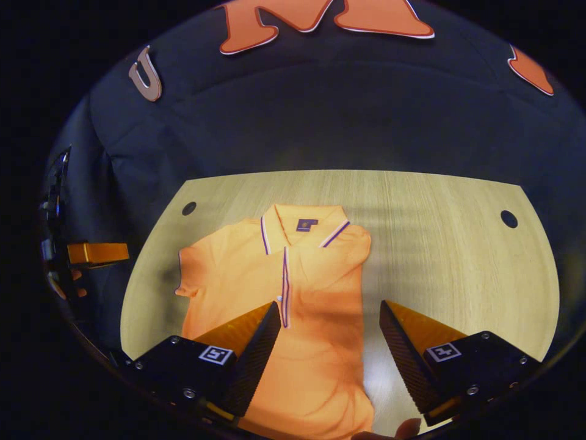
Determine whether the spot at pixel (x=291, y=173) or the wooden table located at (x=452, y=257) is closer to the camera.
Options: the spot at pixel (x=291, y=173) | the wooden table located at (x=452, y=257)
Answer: the wooden table located at (x=452, y=257)
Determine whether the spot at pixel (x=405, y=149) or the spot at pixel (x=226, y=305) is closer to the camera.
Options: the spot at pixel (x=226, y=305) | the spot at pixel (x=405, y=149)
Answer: the spot at pixel (x=226, y=305)
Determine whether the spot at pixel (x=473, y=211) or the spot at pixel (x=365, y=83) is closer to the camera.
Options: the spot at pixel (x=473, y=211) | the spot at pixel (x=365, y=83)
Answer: the spot at pixel (x=365, y=83)
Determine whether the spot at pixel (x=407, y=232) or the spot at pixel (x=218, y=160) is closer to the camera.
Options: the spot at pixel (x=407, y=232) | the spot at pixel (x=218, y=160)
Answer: the spot at pixel (x=407, y=232)
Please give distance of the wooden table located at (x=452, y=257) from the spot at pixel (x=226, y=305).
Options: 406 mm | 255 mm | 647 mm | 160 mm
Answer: 406 mm
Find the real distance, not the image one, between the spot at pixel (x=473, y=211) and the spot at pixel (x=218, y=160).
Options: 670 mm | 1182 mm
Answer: 670 mm
